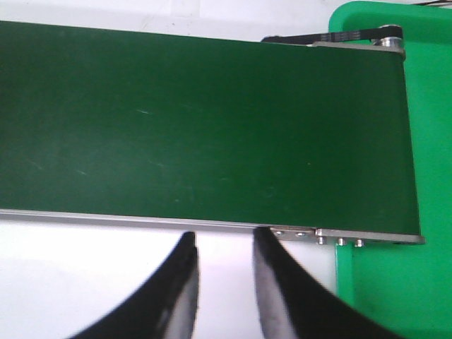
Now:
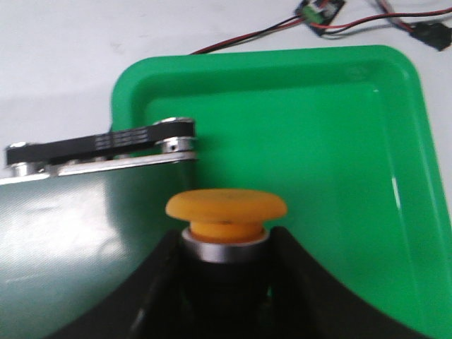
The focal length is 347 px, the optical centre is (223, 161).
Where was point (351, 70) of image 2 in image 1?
out of view
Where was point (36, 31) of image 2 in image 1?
out of view
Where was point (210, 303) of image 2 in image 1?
moved
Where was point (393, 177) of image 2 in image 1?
out of view
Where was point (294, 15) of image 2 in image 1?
out of view
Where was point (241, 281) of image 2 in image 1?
moved
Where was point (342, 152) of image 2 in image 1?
out of view
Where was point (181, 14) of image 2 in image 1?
out of view
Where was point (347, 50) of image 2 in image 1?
out of view
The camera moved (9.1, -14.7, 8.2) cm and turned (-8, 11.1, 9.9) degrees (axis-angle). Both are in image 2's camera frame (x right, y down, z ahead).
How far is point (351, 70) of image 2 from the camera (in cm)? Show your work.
In image 1: out of view, so can't triangulate
Depth by eye ≈ 30.5 cm
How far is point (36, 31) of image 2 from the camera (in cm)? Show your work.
In image 1: out of view, so can't triangulate
Depth by eye ≈ 27.6 cm
